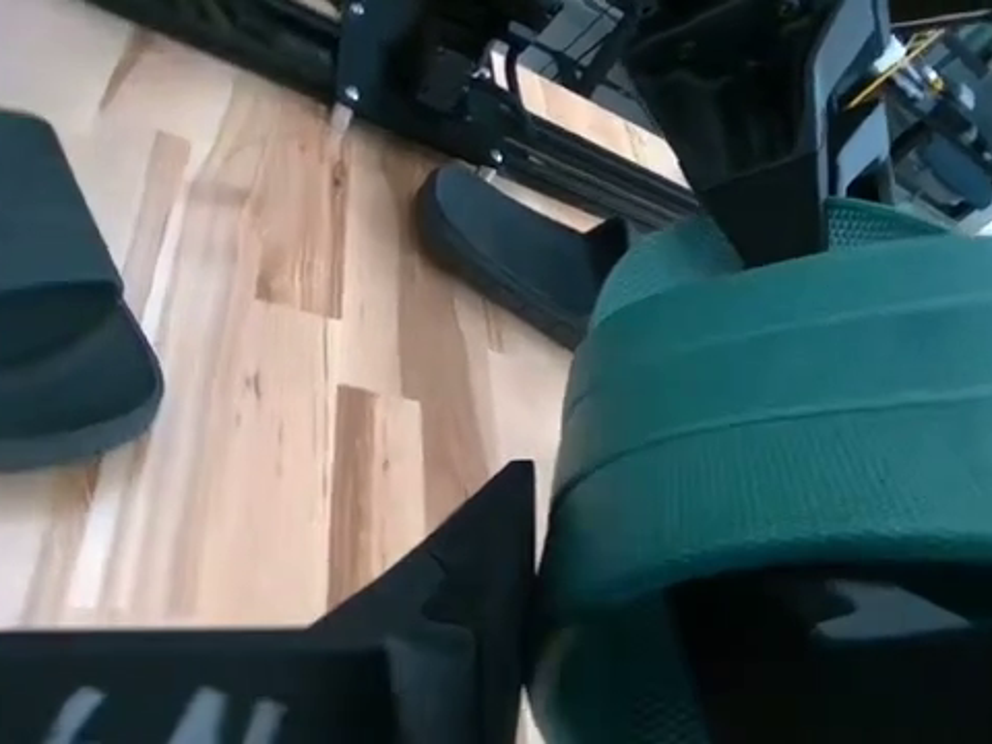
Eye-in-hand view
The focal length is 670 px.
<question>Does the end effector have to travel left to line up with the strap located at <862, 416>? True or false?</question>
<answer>false</answer>
